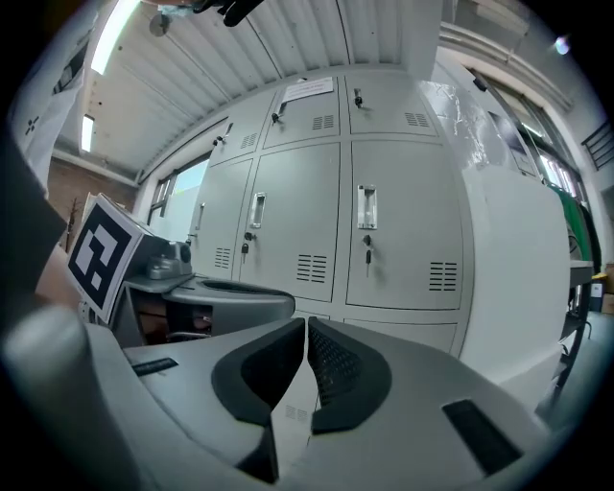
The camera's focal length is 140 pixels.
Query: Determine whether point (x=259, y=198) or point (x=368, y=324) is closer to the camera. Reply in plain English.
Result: Pretty sure it's point (x=368, y=324).
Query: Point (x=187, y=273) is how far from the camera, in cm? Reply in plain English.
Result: Close to 11.6 cm.
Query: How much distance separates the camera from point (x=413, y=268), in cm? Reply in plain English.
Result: Point (x=413, y=268) sits about 25.4 cm away.
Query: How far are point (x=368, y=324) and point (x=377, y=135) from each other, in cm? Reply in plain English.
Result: They're about 47.0 cm apart.
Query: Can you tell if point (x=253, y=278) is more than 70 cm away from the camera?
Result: No
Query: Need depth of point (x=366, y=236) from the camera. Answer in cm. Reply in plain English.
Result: The camera is 27.8 cm from point (x=366, y=236).
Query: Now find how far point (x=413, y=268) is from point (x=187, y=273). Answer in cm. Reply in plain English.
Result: Close to 36.1 cm.
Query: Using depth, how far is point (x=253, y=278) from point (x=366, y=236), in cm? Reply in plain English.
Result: Looks like 29.4 cm.
